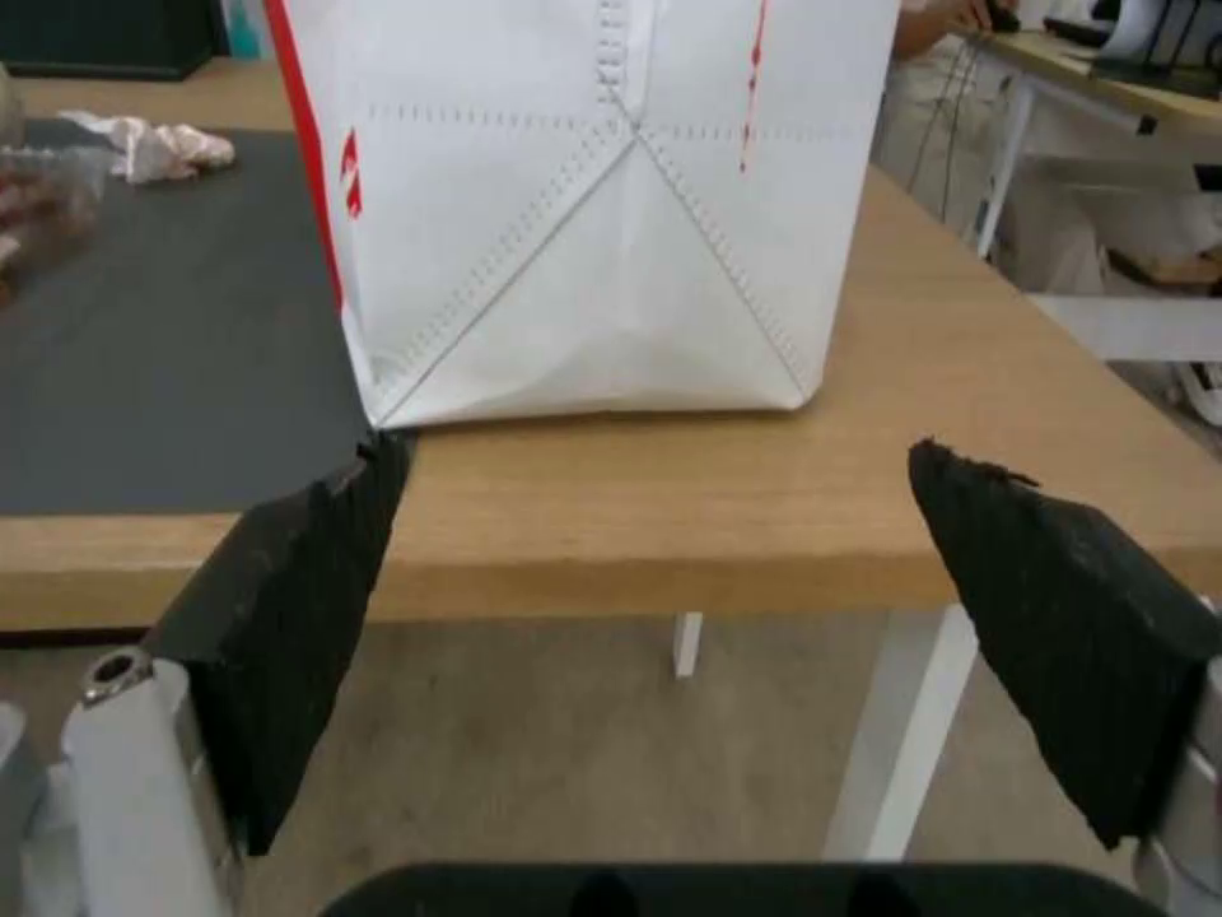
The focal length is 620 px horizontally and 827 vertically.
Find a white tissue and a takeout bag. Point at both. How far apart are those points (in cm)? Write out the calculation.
White tissue: at (172, 150), depth ~ 43.2 cm
Takeout bag: at (587, 201), depth ~ 23.1 cm
Difference in the image plane ~ 31.3 cm
Depth difference = 43.2 - 23.1 = 20.1 cm
Distance = sqrt(difference in the image plane**2 + depth difference**2) = sqrt(31.3**2 + 20.1**2) = 37.2 cm
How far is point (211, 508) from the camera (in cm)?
24.3
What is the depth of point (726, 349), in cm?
26.6
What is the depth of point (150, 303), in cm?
33.6
